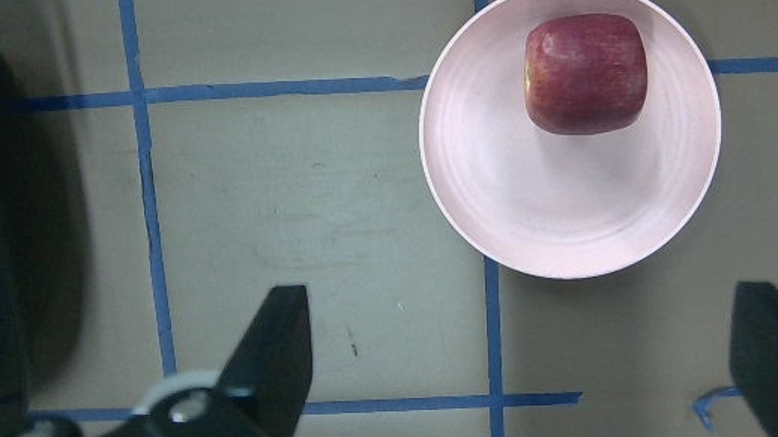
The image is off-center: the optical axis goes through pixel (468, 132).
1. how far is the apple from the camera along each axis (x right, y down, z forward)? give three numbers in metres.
(0.065, -0.036, 0.394)
